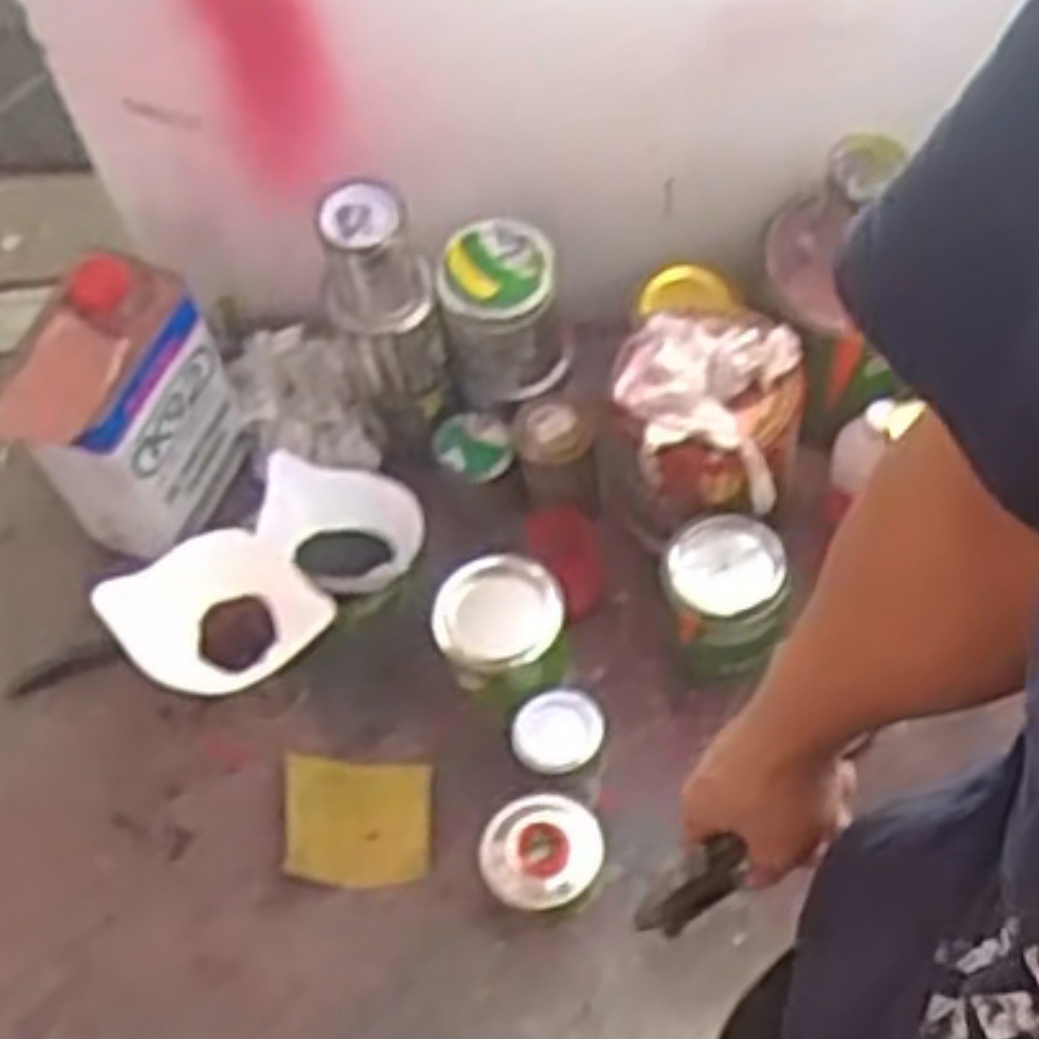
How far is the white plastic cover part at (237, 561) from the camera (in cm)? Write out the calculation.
Edges: (138, 672), (394, 479)
Actual size ≈ 28.3 cm
Size in pixels = √((394 - 138)² + (672 - 479)²) = 321 px
Focal length ≈ 1580 px
Depth = focal length × actual size / size in pixels = 1580 × 28.3 / 321 = 139.3 cm
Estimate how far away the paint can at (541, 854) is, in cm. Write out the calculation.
Edges: (477, 854), (606, 854)
Actual size ≈ 11.1 cm
Size in pixels = 606 - 477 = 129 px
Depth = focal length × actual size / size in pixels = 1580 × 11.1 / 129 = 136.0 cm
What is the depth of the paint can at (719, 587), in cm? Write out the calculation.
Edges: (726, 514), (726, 679)
Actual size ≈ 14.9 cm
Size in pixels = 679 - 514 = 165 px
Depth = focal length × actual size / size in pixels = 1580 × 14.9 / 165 = 142.7 cm
